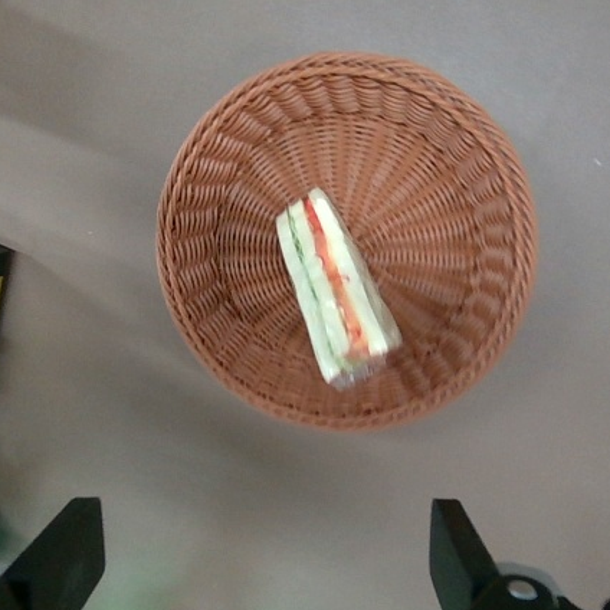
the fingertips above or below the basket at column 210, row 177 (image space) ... below
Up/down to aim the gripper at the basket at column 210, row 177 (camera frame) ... up
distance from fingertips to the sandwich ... 25 centimeters
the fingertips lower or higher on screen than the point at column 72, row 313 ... lower
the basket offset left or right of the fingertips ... 7 centimeters to the left
